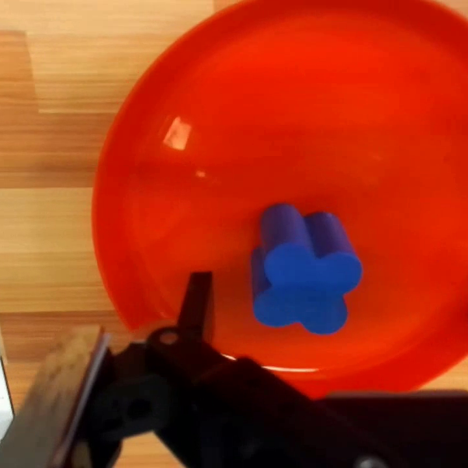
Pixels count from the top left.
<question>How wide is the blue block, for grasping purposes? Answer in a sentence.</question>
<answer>The real-world width of the blue block is close to 0.049 m.</answer>
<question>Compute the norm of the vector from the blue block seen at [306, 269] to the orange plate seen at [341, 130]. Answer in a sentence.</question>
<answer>The blue block and the orange plate sit about 0.064 m from each other.</answer>
